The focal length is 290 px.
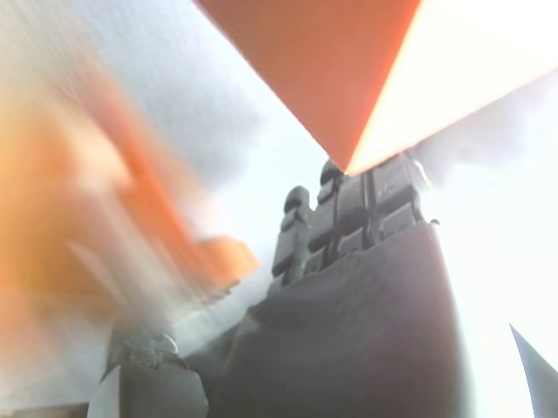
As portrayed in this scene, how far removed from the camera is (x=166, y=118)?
0.493ft

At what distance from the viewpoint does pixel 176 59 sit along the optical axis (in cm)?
13.2

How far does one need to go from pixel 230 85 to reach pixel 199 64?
0.071 ft

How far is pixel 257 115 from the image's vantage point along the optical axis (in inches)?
7.37

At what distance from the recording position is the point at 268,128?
20.2 centimetres

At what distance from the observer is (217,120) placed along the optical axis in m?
0.171

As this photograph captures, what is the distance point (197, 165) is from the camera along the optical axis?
18.8cm

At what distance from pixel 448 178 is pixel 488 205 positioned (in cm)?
6.5

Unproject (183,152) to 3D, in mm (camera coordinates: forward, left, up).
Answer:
(173, 69, 42)

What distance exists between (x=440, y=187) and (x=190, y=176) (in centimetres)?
38.6

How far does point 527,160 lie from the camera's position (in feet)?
1.088

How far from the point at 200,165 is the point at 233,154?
2.4 centimetres

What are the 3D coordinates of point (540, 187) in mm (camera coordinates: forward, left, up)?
(345, -295, 42)

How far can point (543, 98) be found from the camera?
284 millimetres

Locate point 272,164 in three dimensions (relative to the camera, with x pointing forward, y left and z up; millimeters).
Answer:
(239, 22, 49)

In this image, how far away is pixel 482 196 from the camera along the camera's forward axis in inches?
15.85

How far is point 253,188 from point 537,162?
32.6 centimetres
